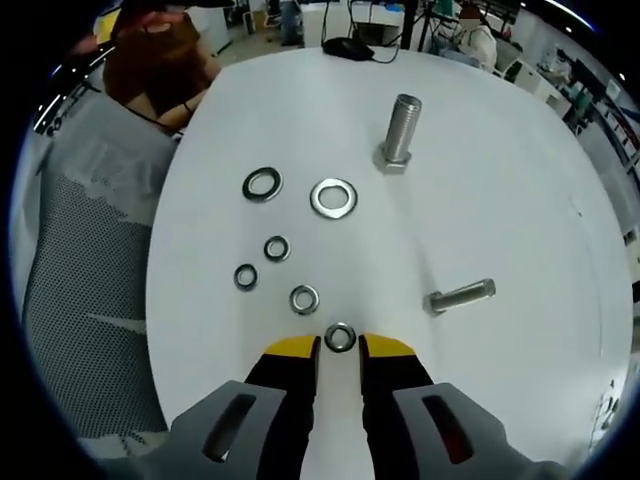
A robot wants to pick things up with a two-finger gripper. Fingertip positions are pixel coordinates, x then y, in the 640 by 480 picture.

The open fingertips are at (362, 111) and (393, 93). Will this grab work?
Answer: No

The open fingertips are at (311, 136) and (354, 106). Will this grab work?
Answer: No

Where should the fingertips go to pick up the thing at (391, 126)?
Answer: [[374, 125], [426, 142]]

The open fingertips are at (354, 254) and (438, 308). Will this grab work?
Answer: No

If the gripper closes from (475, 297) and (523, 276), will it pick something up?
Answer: No

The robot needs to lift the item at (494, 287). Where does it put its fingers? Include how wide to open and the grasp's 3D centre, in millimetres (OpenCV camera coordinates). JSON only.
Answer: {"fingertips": [[448, 275], [461, 320]], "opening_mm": 26, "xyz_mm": [70, 30, 98]}

